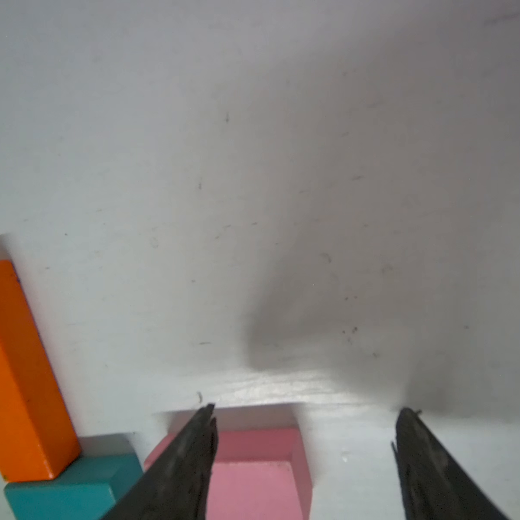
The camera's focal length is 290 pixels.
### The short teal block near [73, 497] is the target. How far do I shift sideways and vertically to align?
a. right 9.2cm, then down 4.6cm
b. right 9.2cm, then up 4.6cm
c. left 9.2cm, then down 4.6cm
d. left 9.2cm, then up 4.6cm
c

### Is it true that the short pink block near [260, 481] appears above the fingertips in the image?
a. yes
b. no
b

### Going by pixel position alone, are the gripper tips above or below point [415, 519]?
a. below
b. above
b

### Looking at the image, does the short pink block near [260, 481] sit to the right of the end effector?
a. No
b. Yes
a

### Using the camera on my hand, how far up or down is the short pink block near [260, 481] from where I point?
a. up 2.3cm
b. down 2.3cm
b

